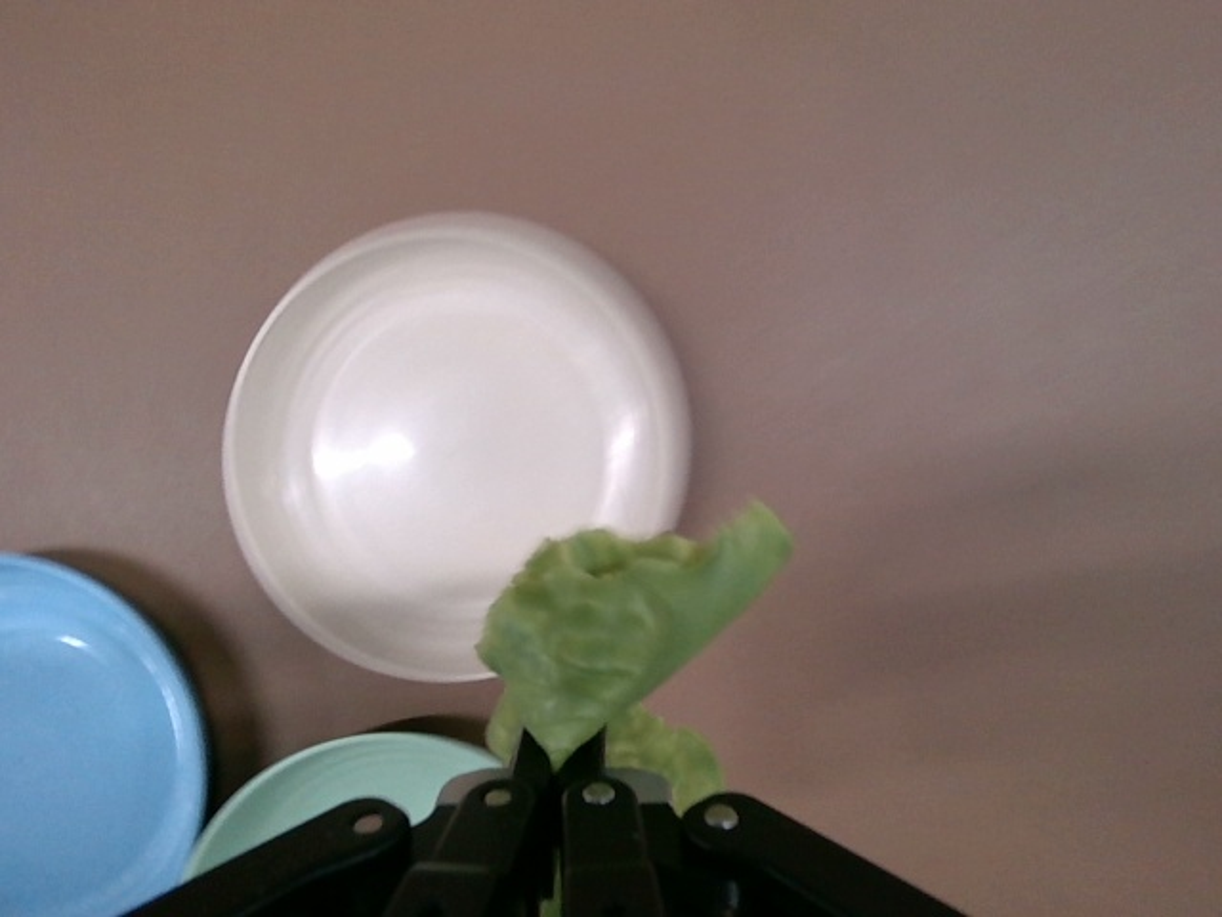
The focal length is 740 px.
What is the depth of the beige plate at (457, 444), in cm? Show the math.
Physical size ≈ 21.1 cm
Edges: (262, 585), (627, 286)
Size in the image = √((627 − 262)² + (585 − 286)²) = 472 px
Depth = focal length × physical size / size in the image = 740 × 21.1 / 472 = 33.1 cm
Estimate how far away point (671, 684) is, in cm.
34.0
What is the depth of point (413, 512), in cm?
34.0
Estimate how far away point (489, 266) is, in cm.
32.9
